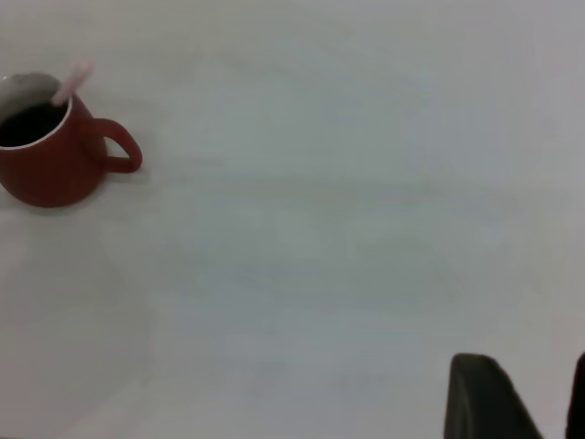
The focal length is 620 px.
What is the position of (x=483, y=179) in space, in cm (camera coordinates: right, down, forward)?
(18.0, -3.8, 59.1)

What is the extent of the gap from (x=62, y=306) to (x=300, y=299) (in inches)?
7.84

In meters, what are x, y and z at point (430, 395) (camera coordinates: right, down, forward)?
(0.107, 0.137, 0.485)

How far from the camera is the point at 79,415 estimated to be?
1.556 feet

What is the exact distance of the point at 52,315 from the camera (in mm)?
515

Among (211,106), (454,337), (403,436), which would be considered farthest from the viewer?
(211,106)

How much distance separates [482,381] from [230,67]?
23.26 inches

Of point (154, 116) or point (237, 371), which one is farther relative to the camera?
point (154, 116)

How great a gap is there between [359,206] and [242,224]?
10.9 centimetres

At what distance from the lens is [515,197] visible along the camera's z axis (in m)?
0.580

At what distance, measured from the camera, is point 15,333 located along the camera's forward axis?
50.7cm

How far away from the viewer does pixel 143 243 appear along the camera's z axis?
551mm

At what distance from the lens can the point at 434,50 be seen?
0.676 m

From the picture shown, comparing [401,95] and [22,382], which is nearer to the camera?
[22,382]

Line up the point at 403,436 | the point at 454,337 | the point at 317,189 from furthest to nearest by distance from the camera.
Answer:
the point at 317,189
the point at 454,337
the point at 403,436

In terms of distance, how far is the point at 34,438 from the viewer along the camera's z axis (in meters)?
0.466

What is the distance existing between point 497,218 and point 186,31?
38.5cm

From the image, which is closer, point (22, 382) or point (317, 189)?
point (22, 382)

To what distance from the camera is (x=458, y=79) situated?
656 millimetres

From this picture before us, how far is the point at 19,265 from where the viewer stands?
0.538 meters

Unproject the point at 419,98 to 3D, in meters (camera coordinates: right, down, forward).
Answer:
(0.130, -0.124, 0.642)

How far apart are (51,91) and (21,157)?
2.82 inches

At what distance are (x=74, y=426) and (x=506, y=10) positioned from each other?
612 mm
